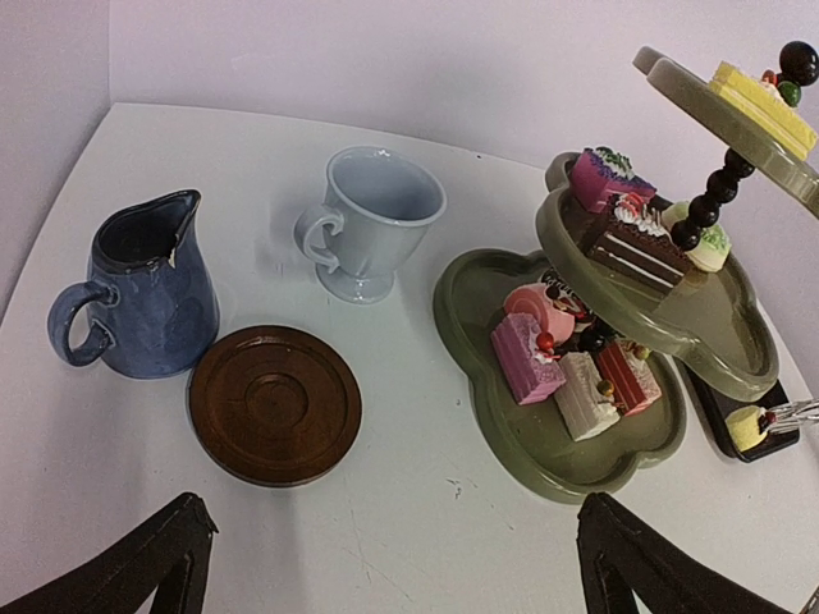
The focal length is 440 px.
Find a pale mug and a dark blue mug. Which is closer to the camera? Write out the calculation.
Pale mug: pixel (356, 229), depth ≈ 28.0 cm
Dark blue mug: pixel (146, 297), depth ≈ 21.0 cm
Depths: 21.0 < 28.0
Closer to the camera: dark blue mug
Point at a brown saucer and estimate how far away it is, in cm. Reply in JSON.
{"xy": [274, 397], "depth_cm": 26.3}
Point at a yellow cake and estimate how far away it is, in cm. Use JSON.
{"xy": [735, 90], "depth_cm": 15.6}
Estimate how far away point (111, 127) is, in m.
0.385
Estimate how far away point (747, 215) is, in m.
0.727
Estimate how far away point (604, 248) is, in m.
0.242
